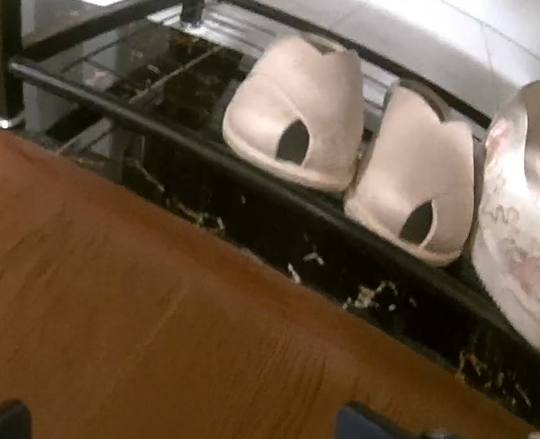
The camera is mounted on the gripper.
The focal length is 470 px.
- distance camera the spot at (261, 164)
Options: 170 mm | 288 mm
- 288 mm
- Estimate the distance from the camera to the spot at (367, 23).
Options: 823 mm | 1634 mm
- 823 mm
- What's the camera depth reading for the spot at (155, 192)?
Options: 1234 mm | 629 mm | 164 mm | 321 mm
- 321 mm
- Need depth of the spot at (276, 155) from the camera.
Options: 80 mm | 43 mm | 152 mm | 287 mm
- 287 mm
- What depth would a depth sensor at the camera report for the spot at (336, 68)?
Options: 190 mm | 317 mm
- 317 mm
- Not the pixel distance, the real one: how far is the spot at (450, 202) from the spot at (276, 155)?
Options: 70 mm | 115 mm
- 115 mm
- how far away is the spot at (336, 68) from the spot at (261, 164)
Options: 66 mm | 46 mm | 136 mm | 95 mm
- 95 mm
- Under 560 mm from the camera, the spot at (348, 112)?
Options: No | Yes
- Yes
